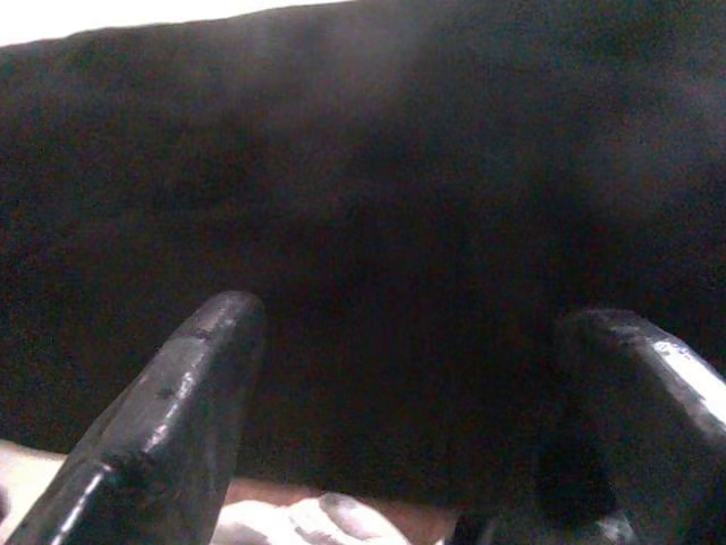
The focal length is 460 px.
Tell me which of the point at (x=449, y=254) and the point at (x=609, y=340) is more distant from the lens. That would be the point at (x=449, y=254).
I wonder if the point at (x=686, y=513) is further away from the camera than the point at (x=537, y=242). no
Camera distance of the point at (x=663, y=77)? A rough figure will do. It's roughly 4 inches from the lens.
